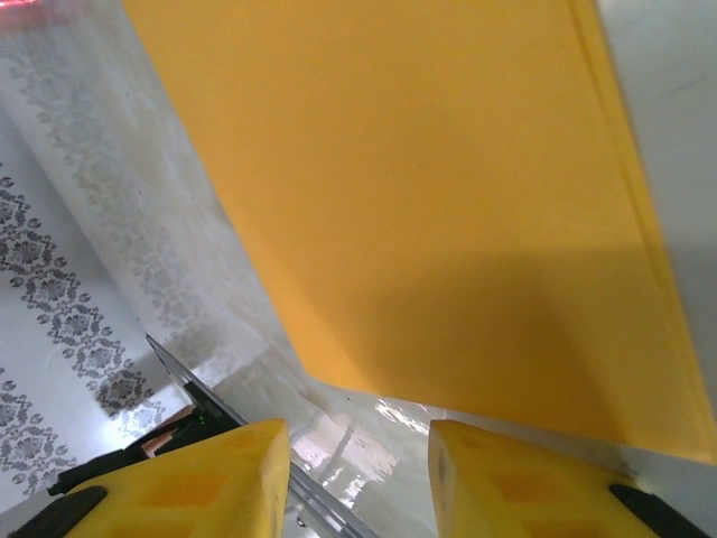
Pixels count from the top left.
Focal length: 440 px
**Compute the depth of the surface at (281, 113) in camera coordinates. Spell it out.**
eight centimetres

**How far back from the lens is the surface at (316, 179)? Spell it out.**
nine centimetres

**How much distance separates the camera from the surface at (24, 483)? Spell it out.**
sixty centimetres

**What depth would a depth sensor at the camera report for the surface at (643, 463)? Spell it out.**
six centimetres

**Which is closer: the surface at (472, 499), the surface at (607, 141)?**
the surface at (607, 141)

